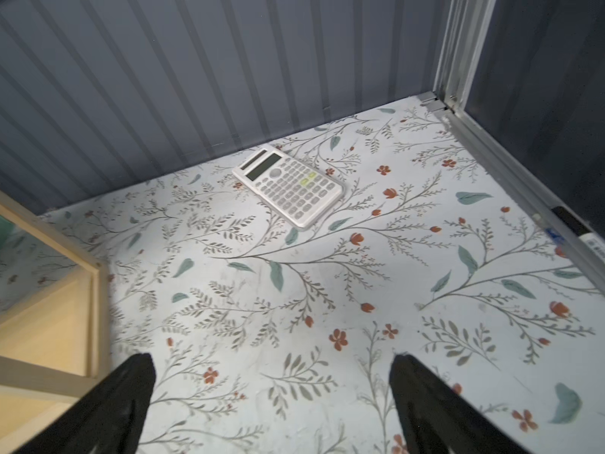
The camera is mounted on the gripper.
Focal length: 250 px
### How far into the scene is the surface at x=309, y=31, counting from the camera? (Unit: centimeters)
36.4 centimeters.

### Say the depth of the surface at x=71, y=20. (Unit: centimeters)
29.8 centimeters.

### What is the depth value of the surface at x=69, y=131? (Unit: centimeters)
39.2 centimeters.

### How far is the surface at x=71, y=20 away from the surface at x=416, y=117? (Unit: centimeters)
49.1 centimeters.

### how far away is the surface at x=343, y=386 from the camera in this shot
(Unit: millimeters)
221 millimeters.

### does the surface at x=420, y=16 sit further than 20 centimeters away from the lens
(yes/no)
Yes.

